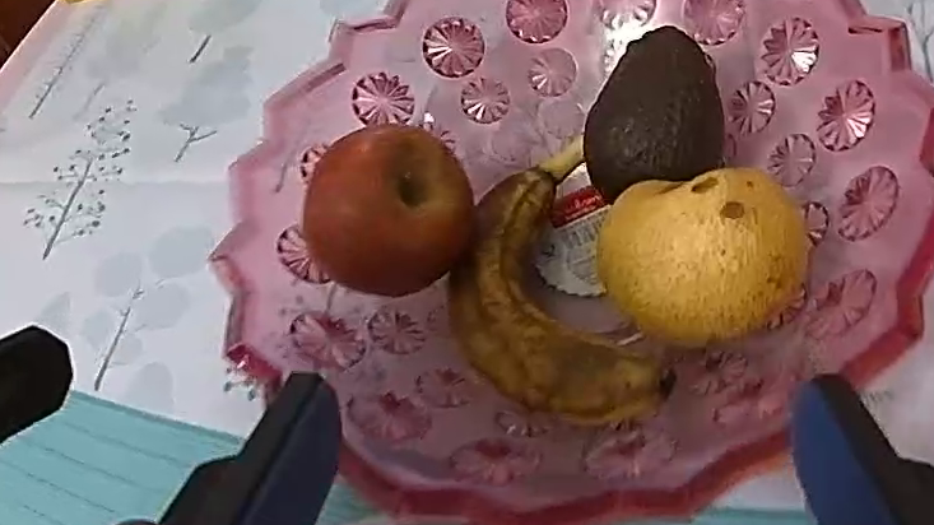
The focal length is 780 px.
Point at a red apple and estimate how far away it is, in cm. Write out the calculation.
Location: (389, 209)
Edge pixels: (302, 201), (476, 219)
Size in the image = sqrt((476 - 302)**2 + (219 - 201)**2) = 175 px
Actual size ~ 6.6 cm
Depth = focal length * actual size / size in the image = 780 * 6.6 / 175 = 29.4 cm
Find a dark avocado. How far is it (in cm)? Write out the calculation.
Location: (654, 98)
Edge pixels: (585, 129), (719, 90)
Size in the image = sqrt((719 - 585)**2 + (129 - 90)**2) = 140 px
Actual size ~ 5.6 cm
Depth = focal length * actual size / size in the image = 780 * 5.6 / 140 = 31.2 cm
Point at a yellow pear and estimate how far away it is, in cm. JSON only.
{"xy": [701, 251], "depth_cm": 23.4}
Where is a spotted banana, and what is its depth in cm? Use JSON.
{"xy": [539, 321], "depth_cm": 26.3}
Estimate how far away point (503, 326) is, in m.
0.264
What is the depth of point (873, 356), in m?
0.204
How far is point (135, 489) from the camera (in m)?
0.295
